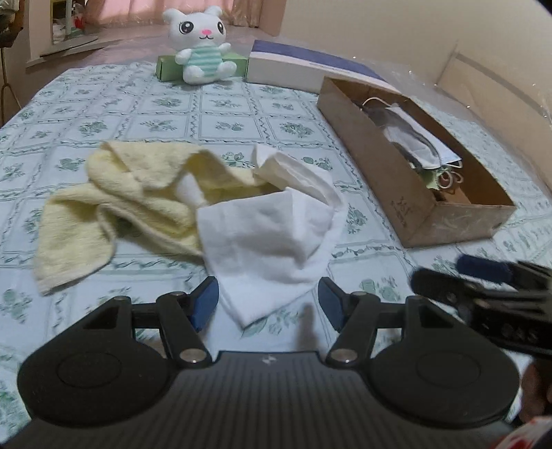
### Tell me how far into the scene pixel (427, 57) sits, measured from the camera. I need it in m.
Around 1.239 meters.

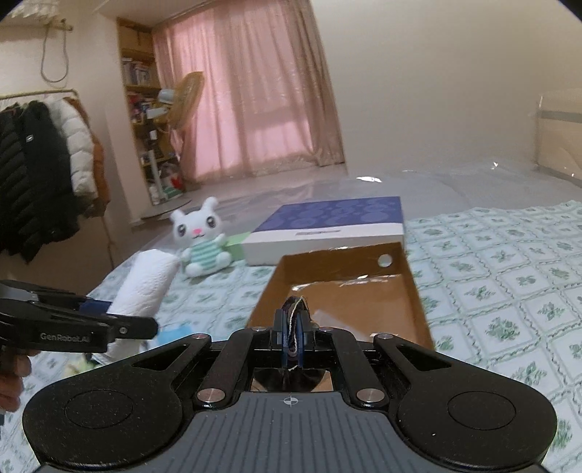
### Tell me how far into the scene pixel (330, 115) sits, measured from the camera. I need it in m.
Around 1.800 meters.

